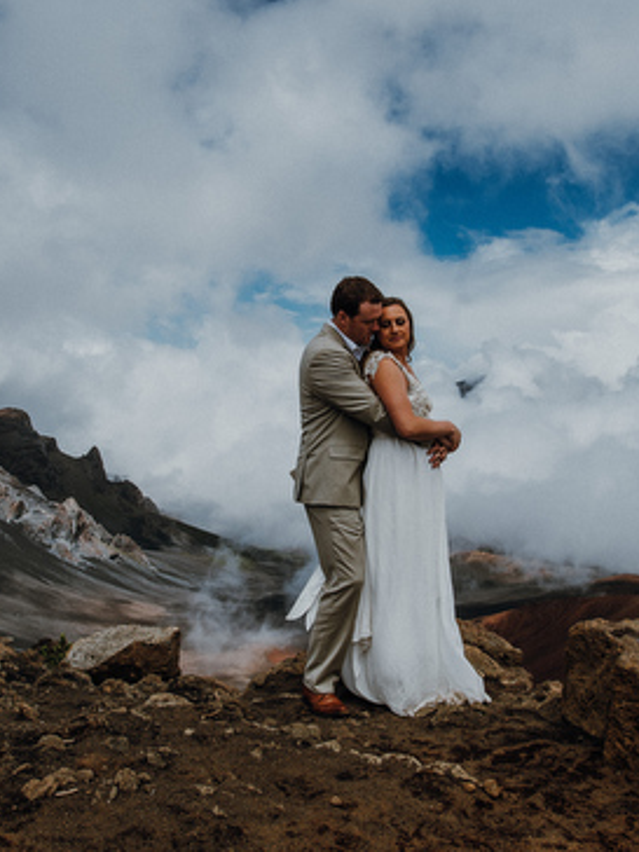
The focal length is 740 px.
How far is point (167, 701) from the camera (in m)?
5.68
